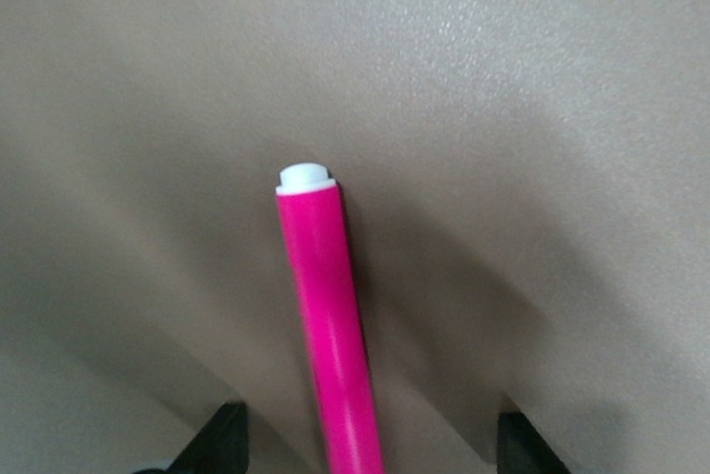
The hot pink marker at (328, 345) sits 2 in from the gripper's fingertips.
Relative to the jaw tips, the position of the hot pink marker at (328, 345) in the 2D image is higher.
